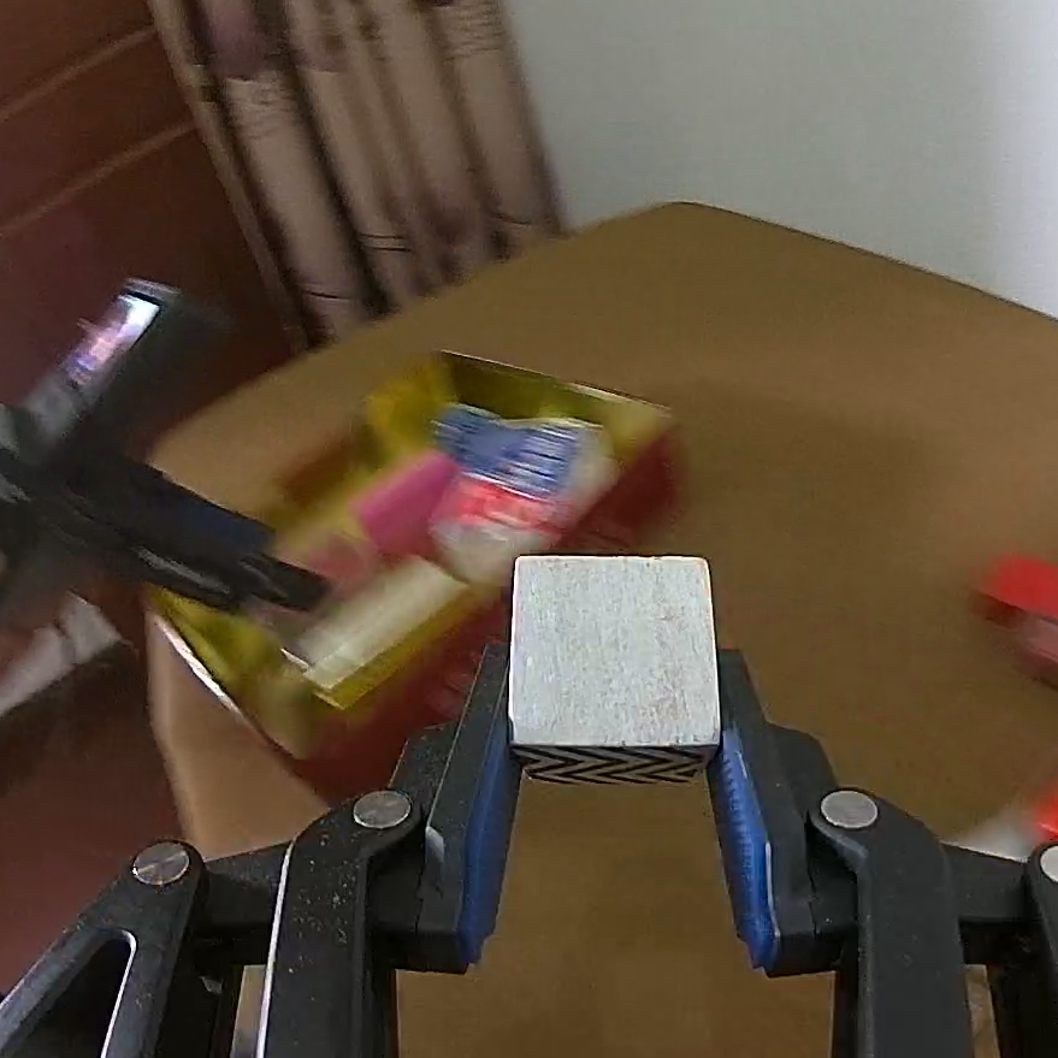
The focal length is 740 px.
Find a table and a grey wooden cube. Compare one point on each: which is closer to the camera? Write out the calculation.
Table: at (1036, 432), depth: about 34.8 cm
Grey wooden cube: at (613, 650), depth: about 11.2 cm
Comparison: 11.2 < 34.8
Closer to the camera: grey wooden cube
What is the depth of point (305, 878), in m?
0.070
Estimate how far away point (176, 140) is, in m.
0.837
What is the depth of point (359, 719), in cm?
23.2
